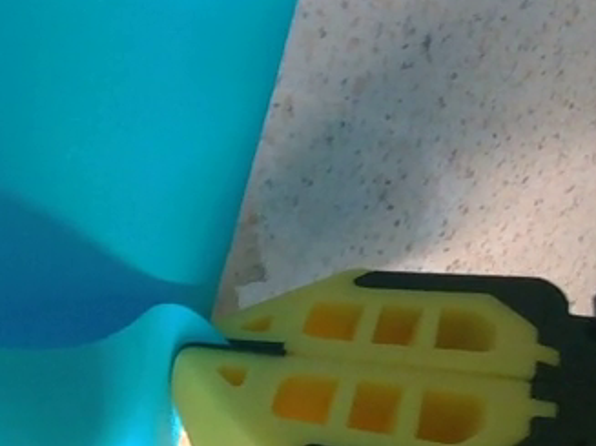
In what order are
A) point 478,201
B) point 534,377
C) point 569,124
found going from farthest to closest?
point 569,124, point 478,201, point 534,377

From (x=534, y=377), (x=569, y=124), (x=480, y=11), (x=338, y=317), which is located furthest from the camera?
(x=569, y=124)

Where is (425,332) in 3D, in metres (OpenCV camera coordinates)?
(0.022, 0.020, 0.130)

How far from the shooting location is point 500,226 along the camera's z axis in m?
0.26

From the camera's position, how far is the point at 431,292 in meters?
0.14

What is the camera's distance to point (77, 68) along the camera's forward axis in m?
0.10

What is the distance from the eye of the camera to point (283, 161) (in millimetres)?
151

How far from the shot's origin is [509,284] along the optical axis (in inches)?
5.46

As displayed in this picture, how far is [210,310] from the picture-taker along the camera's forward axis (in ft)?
0.48

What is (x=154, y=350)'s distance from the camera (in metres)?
0.13

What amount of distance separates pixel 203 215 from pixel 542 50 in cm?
14.6

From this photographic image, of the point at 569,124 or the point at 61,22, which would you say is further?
the point at 569,124

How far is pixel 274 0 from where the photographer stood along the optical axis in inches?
5.21

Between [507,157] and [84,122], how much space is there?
0.555ft

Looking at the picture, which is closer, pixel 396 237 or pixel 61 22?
pixel 61 22

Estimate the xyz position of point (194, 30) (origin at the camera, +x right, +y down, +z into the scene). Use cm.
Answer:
(-1.7, -3.2, 11.9)

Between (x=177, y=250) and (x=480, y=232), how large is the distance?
141mm

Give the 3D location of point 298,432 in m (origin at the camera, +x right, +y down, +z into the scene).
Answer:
(0.000, 0.034, 0.114)

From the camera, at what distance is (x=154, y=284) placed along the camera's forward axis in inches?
5.14

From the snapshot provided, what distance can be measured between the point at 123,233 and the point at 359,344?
0.05 m

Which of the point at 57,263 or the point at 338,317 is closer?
the point at 57,263

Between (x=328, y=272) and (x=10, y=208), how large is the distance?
0.09 meters

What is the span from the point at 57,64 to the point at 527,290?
3.62 inches
